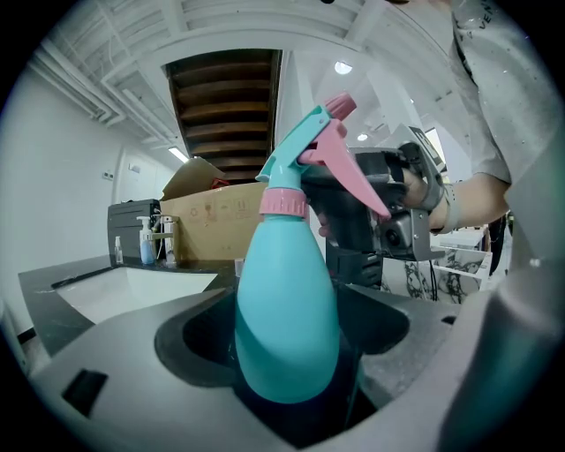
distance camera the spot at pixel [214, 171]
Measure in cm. 68.7cm
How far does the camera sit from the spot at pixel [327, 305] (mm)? 62mm
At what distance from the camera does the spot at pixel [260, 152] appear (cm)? 194.9cm
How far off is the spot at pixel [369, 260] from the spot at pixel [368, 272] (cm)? 8.9cm
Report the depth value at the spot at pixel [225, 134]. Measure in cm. 153.6cm
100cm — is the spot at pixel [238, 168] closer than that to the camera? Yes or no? no
